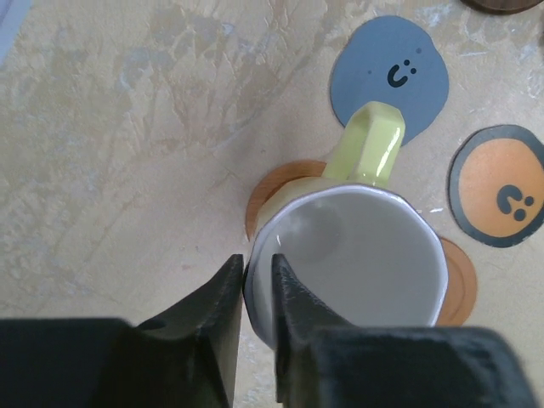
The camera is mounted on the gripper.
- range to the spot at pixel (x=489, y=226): 9.9 in
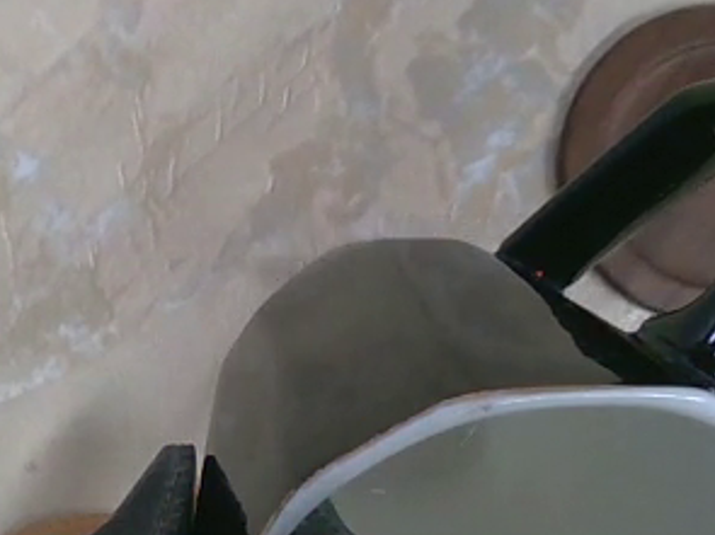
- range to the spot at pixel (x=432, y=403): 3.9 in
